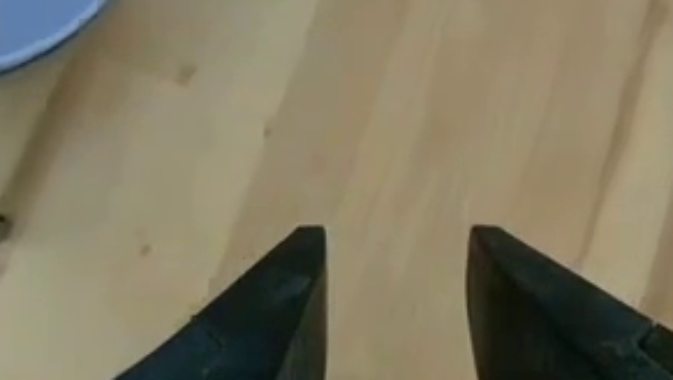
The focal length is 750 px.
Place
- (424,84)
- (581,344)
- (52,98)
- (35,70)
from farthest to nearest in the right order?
(424,84) > (52,98) > (35,70) > (581,344)

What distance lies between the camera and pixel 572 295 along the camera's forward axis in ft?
0.262

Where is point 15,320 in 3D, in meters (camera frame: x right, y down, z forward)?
(-0.148, 0.060, 0.351)

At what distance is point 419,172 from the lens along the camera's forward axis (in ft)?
1.321

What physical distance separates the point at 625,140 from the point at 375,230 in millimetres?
161

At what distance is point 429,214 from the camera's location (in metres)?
0.402

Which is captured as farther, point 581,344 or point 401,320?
point 401,320

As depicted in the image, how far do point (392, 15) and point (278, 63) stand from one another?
6.9 cm

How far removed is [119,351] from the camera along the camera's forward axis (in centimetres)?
36.1

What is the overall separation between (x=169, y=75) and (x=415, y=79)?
130 mm

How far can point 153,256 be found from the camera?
14.45 inches

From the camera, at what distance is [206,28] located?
0.379 metres

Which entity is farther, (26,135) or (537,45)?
(537,45)

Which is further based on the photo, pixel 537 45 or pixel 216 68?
pixel 537 45

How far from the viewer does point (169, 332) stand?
0.367 m

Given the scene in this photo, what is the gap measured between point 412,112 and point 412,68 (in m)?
0.024

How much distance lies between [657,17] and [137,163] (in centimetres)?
31.6

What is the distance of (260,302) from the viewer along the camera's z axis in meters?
0.078

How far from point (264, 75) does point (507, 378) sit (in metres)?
0.311

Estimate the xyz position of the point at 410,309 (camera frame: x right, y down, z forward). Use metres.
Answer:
(0.039, 0.061, 0.396)

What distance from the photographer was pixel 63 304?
1.168 ft

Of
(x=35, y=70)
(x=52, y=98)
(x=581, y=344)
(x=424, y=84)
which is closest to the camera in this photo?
(x=581, y=344)

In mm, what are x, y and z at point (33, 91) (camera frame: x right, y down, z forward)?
(-129, -42, 318)
